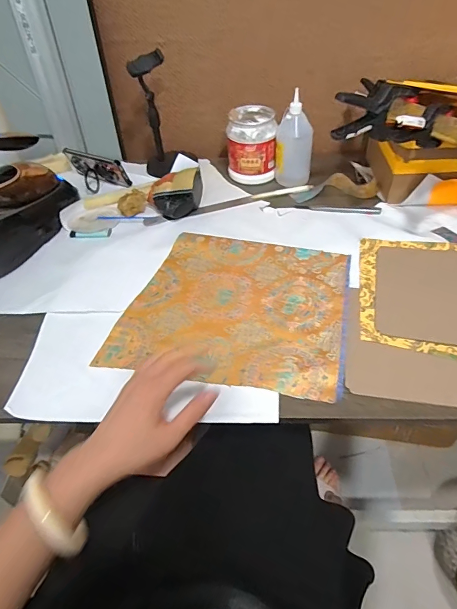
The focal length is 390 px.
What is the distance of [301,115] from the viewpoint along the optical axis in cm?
75.7

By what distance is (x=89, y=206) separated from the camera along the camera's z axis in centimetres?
82.7

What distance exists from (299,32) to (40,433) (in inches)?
38.75

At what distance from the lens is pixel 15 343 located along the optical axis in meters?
0.610

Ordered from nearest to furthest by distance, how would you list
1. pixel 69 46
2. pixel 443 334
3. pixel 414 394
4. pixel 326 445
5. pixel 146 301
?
1. pixel 414 394
2. pixel 443 334
3. pixel 146 301
4. pixel 69 46
5. pixel 326 445

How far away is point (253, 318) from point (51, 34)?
29.30 inches

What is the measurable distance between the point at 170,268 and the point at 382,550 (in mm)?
888

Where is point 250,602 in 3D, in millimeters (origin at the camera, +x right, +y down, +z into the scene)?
(21, 277, 388)

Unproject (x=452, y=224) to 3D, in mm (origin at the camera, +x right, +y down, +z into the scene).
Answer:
(422, -151, 710)

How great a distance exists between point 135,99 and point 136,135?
0.282ft

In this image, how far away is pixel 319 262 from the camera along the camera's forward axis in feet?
2.217

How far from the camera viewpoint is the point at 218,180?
857 millimetres

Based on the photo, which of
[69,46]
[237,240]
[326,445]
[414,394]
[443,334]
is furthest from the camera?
[326,445]

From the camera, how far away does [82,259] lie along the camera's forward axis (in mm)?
715

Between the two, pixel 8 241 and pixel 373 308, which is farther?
pixel 8 241

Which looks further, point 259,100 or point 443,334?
point 259,100

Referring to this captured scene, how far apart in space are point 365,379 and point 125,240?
1.633ft

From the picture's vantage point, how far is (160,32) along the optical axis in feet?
2.673

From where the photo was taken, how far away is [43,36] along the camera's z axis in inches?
31.41

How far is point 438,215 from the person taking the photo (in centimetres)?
72.8

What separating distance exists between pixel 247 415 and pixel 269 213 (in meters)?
0.432

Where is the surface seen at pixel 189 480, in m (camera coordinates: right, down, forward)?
(-0.047, 0.215, 0.503)

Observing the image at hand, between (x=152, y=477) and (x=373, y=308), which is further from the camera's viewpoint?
(x=373, y=308)
